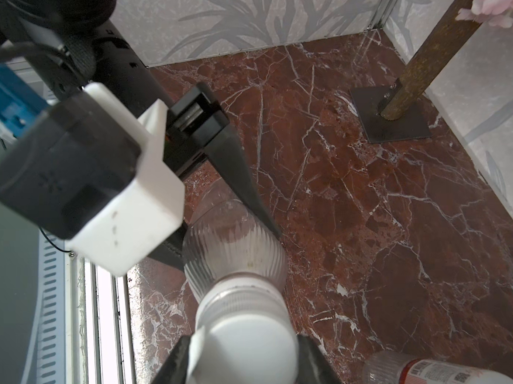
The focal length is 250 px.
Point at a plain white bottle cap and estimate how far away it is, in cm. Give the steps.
Pixel: (248, 365)
Endpoints: (204, 343), (297, 347)
Size in pixels = sqrt((297 - 204)**2 + (347 - 343)**2) = 93 px
Real size ~ 3.0 cm
Depth = focal length * real size / size in pixels = 250 * 3.0 / 93 = 8.1 cm
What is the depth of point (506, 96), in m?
0.473
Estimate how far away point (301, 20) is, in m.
0.651
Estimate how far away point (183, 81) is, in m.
0.562
